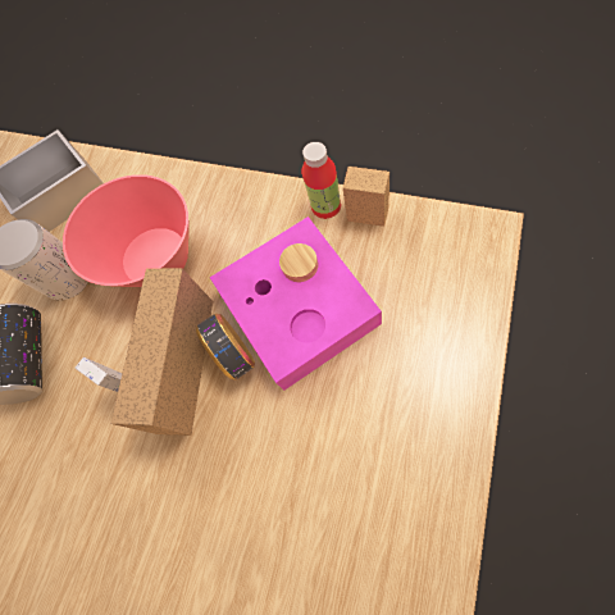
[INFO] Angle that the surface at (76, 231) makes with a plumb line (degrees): 21
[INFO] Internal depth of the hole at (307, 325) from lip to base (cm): 1.0
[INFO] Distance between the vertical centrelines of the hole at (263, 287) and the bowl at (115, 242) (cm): 19.7
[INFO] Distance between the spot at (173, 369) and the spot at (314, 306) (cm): 18.5
